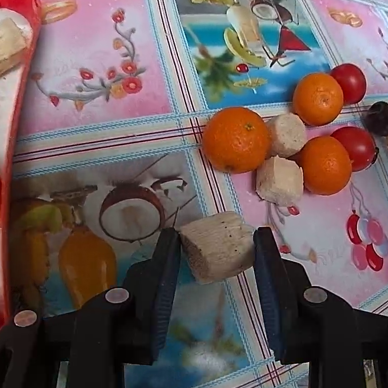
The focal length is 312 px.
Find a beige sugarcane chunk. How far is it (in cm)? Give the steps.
Pixel: (218, 250)
Edge pixels: (188, 257), (252, 235)
Span in pixels = √((252 - 188)² + (257 - 235)²) = 68 px
Real span ≈ 2.7 cm
Distance from the camera = focal length · real span / span in pixels = 312 · 2.7 / 68 = 12.4 cm
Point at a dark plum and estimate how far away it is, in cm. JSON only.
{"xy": [378, 117], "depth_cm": 21.9}
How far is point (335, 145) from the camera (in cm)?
17.2
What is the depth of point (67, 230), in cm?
13.8
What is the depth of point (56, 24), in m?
0.177
